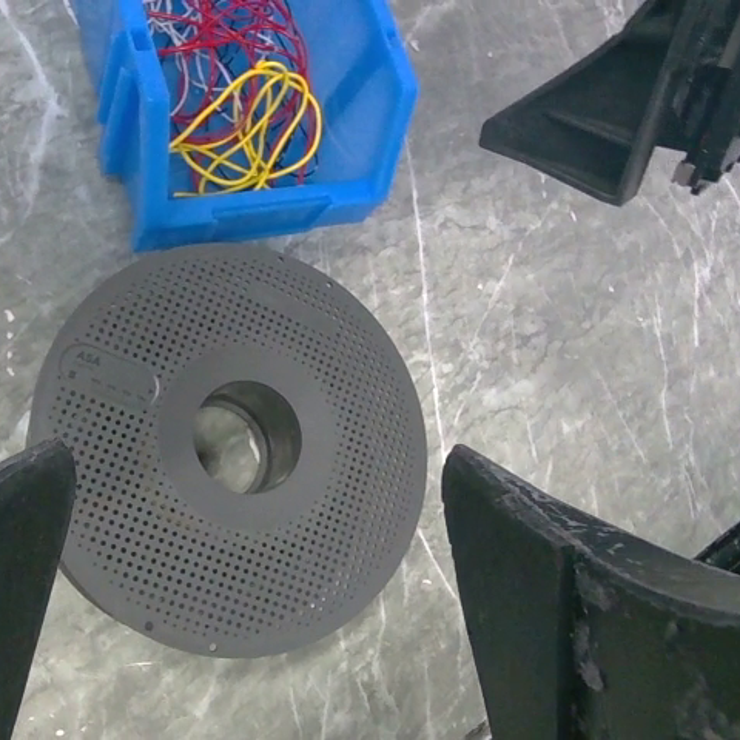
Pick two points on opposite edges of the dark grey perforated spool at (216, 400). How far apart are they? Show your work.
True size: about 19.6 cm
Opposite edges: (176, 250), (285, 650)
Size in pixels = sqrt((285 - 176)^2 + (650 - 250)^2) = 415 px
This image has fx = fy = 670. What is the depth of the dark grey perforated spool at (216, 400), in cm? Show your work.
Distance = focal length * true size / size in pixels = 670 * 19.6 / 415 = 31.6 cm
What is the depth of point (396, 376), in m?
0.358
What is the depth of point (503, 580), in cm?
10.7
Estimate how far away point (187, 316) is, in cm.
32.2
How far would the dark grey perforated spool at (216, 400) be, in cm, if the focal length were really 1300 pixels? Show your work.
Distance = focal length * true size / size in pixels = 1300 * 19.6 / 415 = 61.4 cm
